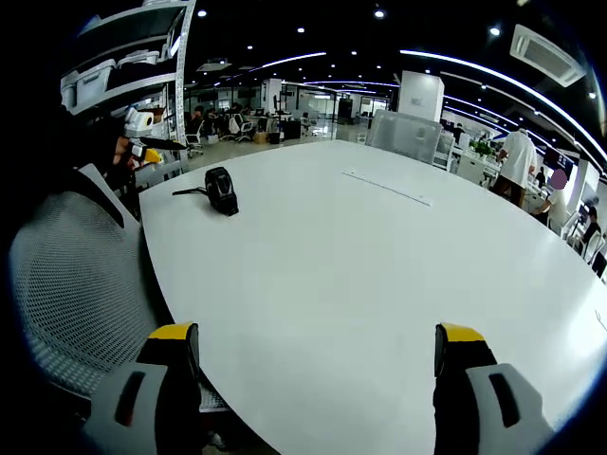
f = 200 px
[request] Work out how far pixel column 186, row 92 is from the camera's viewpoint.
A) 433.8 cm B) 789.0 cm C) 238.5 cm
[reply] A
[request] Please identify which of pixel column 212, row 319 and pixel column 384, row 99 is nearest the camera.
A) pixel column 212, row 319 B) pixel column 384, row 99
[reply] A
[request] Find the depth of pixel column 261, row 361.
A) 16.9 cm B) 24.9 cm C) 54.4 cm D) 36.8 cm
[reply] A
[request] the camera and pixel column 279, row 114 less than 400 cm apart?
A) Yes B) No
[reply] B
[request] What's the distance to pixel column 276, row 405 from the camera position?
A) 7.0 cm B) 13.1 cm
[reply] B
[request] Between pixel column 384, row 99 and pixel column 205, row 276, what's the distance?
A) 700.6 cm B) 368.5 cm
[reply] A
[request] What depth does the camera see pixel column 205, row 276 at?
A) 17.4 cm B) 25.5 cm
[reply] B
